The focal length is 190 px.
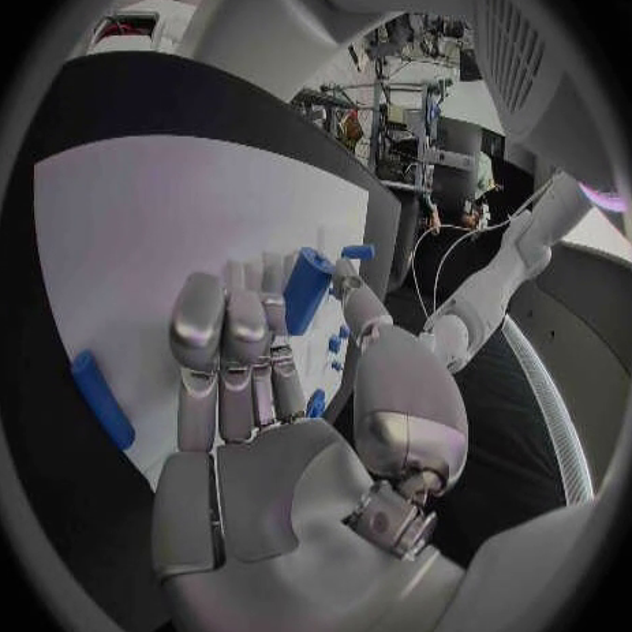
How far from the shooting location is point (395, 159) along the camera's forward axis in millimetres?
1046

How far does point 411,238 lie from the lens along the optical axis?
1.275 m

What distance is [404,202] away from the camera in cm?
116.5

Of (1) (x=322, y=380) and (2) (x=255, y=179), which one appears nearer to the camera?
(2) (x=255, y=179)

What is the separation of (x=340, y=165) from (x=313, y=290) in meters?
0.152

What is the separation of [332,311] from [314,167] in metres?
0.171

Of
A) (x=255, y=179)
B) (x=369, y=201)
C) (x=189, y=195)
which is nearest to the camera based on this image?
(x=189, y=195)

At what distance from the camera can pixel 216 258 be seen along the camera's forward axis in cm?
11.0

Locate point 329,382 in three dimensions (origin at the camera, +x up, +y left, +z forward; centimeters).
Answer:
(-11.5, -3.0, 38.4)

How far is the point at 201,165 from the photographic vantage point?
82 millimetres

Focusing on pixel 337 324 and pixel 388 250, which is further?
pixel 388 250

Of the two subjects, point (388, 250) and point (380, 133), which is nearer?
point (388, 250)

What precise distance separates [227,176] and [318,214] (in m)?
0.112

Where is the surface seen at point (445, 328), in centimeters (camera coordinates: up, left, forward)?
(-1.9, -24.6, 29.9)

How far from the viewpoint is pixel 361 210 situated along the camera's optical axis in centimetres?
28.9

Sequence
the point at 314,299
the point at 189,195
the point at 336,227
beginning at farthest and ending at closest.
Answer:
the point at 336,227 > the point at 314,299 > the point at 189,195

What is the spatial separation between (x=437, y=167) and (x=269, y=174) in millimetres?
1376

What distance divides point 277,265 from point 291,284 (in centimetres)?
2.1

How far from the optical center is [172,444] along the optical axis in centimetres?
10.7

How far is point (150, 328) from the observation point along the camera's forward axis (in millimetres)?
83

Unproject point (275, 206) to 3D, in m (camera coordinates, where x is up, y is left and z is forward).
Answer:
(0.072, 0.033, 0.139)

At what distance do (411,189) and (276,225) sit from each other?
4.043 feet

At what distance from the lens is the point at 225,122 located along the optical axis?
0.084 metres
